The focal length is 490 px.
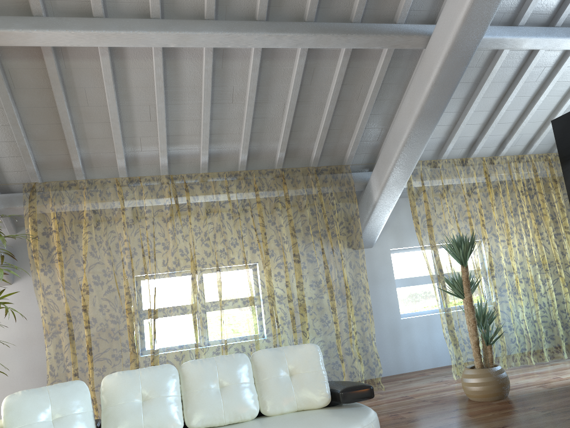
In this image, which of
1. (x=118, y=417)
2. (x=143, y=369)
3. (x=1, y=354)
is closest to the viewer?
(x=118, y=417)

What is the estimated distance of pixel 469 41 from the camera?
4121 millimetres

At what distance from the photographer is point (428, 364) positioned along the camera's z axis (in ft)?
21.2

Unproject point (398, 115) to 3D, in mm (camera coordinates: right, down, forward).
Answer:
(1158, -1000, 5022)

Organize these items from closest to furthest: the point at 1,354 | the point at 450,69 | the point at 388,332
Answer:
the point at 450,69, the point at 1,354, the point at 388,332

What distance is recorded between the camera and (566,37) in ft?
15.6

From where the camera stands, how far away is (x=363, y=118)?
17.5ft

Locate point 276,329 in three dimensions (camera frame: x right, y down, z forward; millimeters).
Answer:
(-182, 2436, 10412)

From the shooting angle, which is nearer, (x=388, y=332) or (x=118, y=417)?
(x=118, y=417)

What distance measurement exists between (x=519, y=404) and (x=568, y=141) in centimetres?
262

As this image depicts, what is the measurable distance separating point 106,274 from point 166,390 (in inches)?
331

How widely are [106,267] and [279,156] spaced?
6.88 meters

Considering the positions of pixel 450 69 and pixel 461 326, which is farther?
pixel 461 326

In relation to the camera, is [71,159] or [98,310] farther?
[98,310]

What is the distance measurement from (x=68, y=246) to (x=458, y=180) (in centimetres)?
932

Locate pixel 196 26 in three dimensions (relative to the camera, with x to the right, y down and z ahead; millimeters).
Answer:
(-702, -1490, 3927)

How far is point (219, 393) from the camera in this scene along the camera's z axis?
3.15 m

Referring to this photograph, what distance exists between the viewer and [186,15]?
402cm

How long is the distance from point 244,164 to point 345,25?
1.91 meters

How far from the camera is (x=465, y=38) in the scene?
4.09m

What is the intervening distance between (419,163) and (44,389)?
10372 mm

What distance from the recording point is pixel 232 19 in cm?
413

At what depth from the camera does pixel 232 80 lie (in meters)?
4.63
